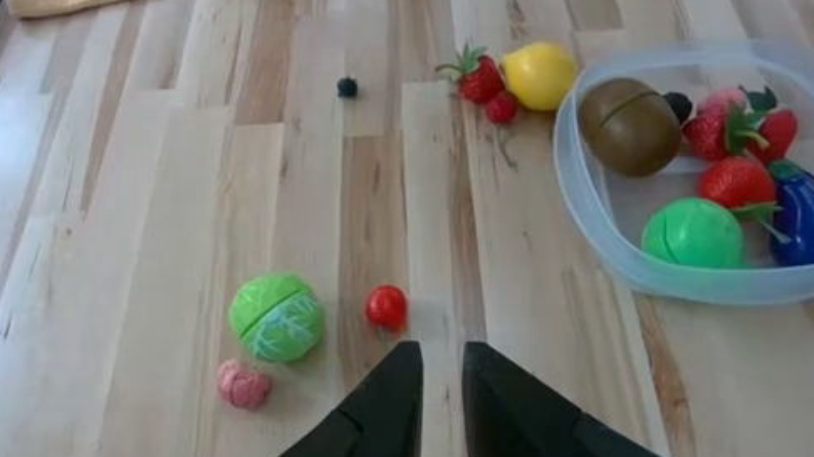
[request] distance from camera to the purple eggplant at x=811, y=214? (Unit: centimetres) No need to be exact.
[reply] The purple eggplant at x=811, y=214 sits about 29cm away.
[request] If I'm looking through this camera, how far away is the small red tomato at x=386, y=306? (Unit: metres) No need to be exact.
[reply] I'd estimate 0.30m.
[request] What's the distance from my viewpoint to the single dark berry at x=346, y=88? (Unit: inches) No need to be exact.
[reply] 15in or so.
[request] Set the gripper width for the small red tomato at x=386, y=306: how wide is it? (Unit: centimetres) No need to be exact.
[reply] About 2cm.
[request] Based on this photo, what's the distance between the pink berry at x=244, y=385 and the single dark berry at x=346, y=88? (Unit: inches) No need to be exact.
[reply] ~9in
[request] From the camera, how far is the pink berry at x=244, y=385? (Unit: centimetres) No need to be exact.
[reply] Depth: 29cm.
